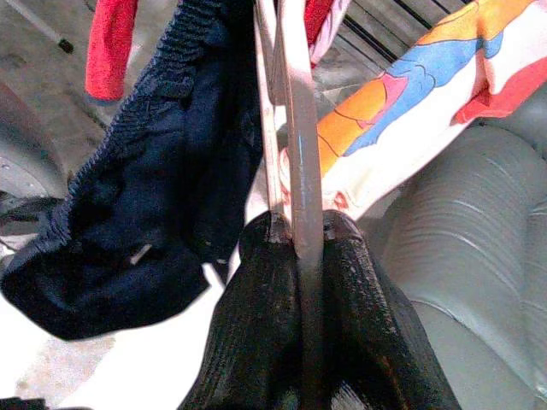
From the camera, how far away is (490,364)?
1.574ft

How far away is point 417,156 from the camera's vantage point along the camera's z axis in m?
0.649

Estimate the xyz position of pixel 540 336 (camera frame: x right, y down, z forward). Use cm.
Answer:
(44.6, 22.7, 56.4)

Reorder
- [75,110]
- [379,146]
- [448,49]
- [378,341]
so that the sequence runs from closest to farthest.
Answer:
[378,341], [448,49], [379,146], [75,110]

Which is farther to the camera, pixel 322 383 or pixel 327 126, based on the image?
pixel 327 126

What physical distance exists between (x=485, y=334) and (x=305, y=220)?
560 millimetres

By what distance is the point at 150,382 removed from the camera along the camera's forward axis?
658mm

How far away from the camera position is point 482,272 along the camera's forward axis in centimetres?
55.6

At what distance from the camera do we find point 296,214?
0.071 meters

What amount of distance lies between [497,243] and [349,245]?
0.670m

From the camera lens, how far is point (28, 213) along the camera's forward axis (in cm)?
39.2

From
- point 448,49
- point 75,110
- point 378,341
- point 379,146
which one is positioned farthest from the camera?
point 75,110

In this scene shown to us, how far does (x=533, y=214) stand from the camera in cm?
74.5

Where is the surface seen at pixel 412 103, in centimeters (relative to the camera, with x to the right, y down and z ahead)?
(19.3, -13.2, 46.9)

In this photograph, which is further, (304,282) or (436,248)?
(436,248)

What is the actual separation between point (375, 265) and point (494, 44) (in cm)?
47.2

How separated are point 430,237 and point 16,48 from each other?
1082 millimetres

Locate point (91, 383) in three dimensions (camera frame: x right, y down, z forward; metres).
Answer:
(-0.329, 0.337, 0.625)

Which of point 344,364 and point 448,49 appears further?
point 448,49

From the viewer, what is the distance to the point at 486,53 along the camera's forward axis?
16.73 inches

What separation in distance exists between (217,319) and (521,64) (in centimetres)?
58.7

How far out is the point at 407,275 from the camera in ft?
1.816

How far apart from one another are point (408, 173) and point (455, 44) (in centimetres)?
32.2
